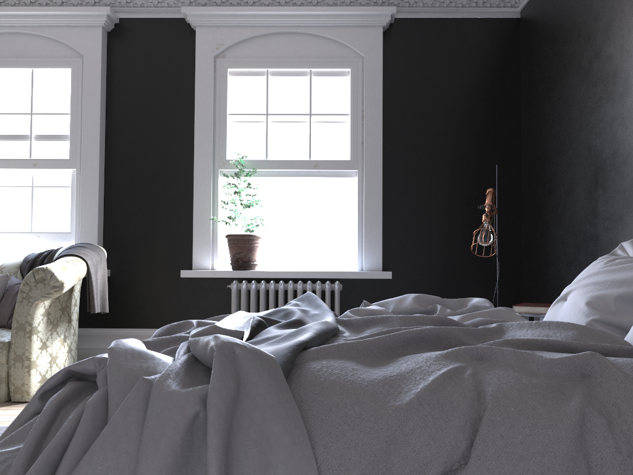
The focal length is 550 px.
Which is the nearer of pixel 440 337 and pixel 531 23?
pixel 440 337

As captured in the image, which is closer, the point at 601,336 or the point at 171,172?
the point at 601,336

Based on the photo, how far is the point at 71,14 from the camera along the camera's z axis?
5.36m

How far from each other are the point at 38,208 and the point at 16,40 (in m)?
1.69

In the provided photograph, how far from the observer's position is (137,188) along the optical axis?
550cm

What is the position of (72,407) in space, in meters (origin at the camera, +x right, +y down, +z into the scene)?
(-0.62, 0.41, 1.40)

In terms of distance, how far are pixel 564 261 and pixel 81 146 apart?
4.55 m

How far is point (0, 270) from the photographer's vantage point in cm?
483

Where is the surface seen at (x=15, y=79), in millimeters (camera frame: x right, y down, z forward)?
(-3002, -1686, 5472)

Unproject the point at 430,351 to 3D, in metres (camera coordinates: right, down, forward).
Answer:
(0.38, 0.34, 1.81)

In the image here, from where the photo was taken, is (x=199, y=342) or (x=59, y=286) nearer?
(x=199, y=342)

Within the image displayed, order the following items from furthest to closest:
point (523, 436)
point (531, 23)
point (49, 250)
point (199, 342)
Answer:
point (531, 23)
point (49, 250)
point (199, 342)
point (523, 436)

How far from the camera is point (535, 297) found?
5.06 m

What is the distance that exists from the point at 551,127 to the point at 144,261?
400 centimetres

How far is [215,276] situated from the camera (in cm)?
516

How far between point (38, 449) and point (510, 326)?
162cm

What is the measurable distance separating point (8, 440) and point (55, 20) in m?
5.17

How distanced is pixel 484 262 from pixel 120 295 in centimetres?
363

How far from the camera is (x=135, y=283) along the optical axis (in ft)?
17.9

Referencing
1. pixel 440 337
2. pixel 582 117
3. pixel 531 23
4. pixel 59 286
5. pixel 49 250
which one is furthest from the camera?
pixel 531 23

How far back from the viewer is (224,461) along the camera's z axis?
1152 millimetres

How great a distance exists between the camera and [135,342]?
1.63 meters

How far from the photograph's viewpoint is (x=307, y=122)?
5.41m
